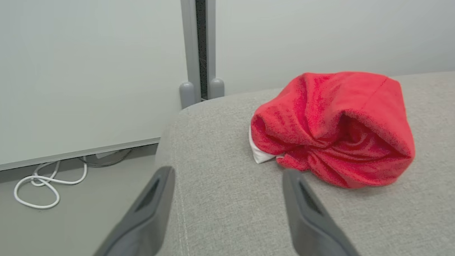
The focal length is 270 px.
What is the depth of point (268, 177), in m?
0.290
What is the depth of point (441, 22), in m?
0.754
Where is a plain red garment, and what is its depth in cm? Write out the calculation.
Pixel: (331, 124)
Opposite edges: (251, 134), (409, 127)
Size in pixels = sqrt((409 - 251)^2 + (134 - 127)^2) = 158 px
True size ≈ 14.6 cm
Depth = focal length * true size / size in pixels = 270 * 14.6 / 158 = 24.9 cm
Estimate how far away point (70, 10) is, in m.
0.516
